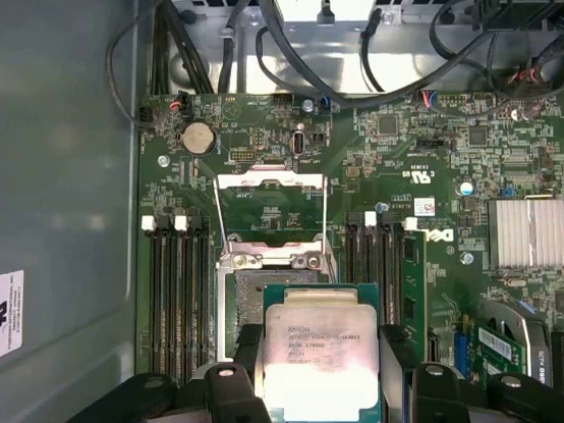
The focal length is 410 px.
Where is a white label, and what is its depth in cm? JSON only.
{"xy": [5, 338], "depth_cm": 14.9}
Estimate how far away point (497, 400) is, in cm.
10.2
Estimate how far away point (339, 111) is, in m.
0.264
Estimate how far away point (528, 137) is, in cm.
26.0
